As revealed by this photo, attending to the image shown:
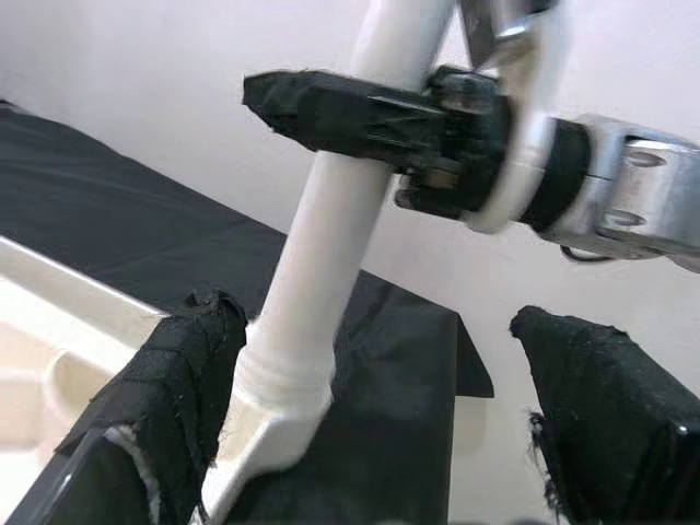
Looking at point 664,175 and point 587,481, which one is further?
point 664,175

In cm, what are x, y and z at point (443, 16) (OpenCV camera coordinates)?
(3.6, -9.9, 17.7)

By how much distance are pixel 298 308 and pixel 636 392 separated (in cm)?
17.0

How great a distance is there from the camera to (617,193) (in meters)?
0.182

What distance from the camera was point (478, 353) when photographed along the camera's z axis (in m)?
0.562

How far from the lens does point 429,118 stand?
16.1 cm

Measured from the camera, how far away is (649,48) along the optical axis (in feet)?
1.431

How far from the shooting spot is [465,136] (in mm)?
170

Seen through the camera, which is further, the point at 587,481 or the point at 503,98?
the point at 503,98

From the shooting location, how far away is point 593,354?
7.8 centimetres

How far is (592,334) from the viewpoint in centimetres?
8.2

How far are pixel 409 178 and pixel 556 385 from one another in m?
0.116

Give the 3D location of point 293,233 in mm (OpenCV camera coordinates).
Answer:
(-29, -15, 218)

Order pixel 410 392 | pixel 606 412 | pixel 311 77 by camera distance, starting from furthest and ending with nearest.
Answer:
pixel 410 392 > pixel 311 77 > pixel 606 412

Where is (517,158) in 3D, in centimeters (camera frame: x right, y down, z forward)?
(6.1, -4.0, 16.7)

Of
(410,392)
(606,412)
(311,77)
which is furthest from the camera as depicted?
(410,392)

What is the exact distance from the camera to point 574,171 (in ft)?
0.584

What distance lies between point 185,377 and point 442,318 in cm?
47.2

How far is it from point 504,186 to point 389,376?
23.7 cm

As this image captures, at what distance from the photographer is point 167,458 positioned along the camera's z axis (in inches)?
2.59

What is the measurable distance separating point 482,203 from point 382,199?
4.5 centimetres

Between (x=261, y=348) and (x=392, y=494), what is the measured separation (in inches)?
4.44

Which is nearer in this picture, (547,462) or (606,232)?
(547,462)
